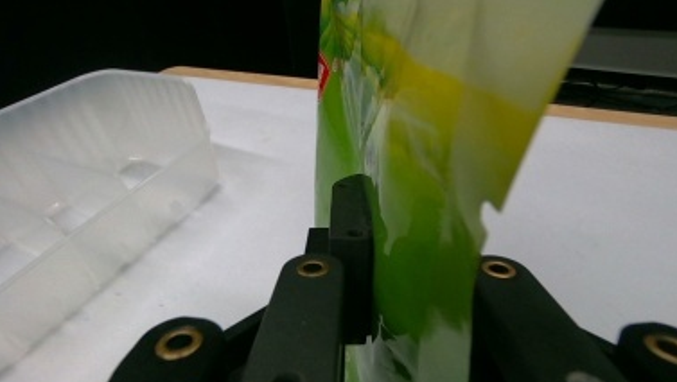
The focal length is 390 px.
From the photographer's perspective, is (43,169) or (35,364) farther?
(43,169)

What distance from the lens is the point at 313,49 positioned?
150.6cm

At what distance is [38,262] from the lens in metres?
0.222

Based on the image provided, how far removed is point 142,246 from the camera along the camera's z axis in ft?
0.940

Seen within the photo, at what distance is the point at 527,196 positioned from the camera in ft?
0.949

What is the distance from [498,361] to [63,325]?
27.8 centimetres

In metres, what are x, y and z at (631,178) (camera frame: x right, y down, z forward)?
(0.226, -0.010, 0.292)

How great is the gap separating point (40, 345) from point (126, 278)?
0.189ft

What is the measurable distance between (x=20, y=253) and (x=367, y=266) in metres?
0.343

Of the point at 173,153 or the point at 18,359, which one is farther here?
the point at 173,153

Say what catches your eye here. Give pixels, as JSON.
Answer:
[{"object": "green bag", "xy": [419, 140]}]

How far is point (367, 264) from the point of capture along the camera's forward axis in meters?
0.082

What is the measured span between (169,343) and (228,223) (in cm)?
25.2

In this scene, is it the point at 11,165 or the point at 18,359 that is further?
the point at 11,165

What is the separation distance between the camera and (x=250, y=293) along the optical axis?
0.248 m

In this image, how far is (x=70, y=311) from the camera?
248 mm

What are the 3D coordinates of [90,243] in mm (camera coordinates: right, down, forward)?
(-155, 33, 246)

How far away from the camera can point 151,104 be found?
0.349 m
